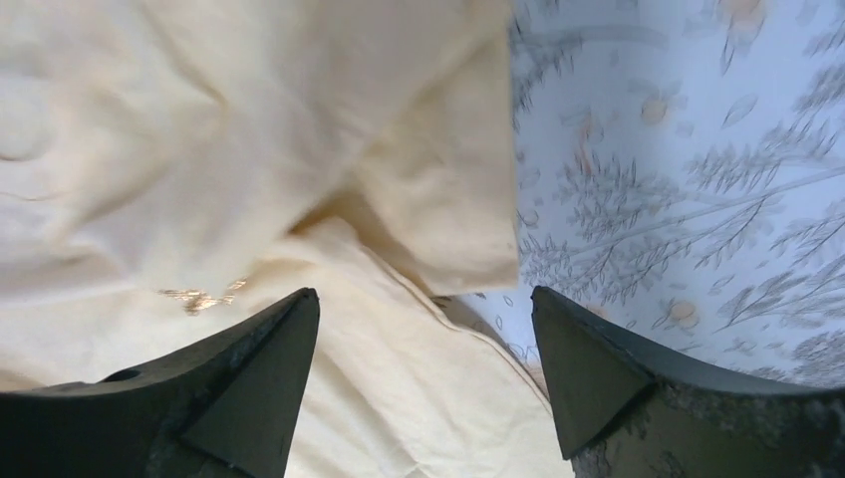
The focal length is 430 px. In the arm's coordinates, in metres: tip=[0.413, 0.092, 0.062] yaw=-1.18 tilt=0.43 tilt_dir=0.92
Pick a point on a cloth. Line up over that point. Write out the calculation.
Cloth: at (259, 139)
Going straight down, the gripper lands at: (456, 216)
Offset right in the image: about -0.090 m
Offset up in the image: about 0.035 m
Image right, in the arm's axes = (cos(yaw), sin(yaw)) = (cos(-1.18), sin(-1.18)) = (0.381, -0.925)
Image up, in the arm's axes = (-sin(yaw), cos(yaw)) = (0.925, 0.381)
Move = offset right * image right + offset up * image up = -0.090 * (0.381, -0.925) + 0.035 * (0.925, 0.381) = (-0.002, 0.097) m
Target = tip + move = (0.413, 0.092) + (-0.002, 0.097) = (0.411, 0.189) m
Distance to move = sqrt((-0.002)^2 + 0.097^2) = 0.097 m
Lined up to begin with (within 0.02 m)? 0.097 >= 0.02, so no
